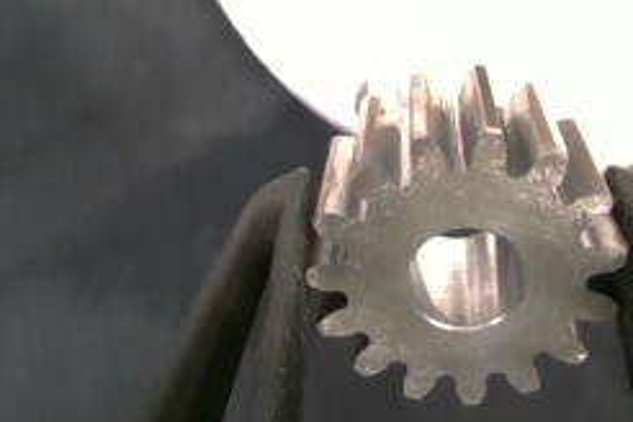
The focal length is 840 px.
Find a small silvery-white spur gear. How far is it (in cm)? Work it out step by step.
Pixel: (464, 225)
Endpoints: (318, 215), (624, 257)
Apparent size = √((624 - 318)² + (257 - 215)²) = 309 px
True size ≈ 3.9 cm
Distance from the camera = focal length × true size / apparent size = 840 × 3.9 / 309 = 10.6 cm
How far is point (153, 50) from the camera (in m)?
0.172
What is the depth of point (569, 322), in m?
0.112
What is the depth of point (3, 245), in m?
0.192
